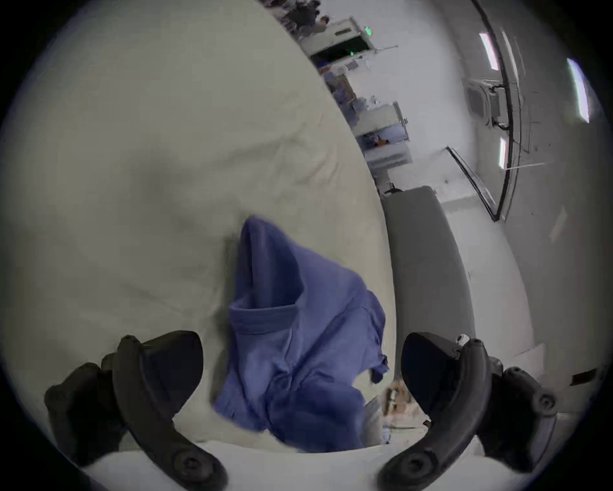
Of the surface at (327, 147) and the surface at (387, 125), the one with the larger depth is the surface at (387, 125).
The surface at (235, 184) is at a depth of 17.6 cm.
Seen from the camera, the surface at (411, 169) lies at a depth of 699.5 cm.
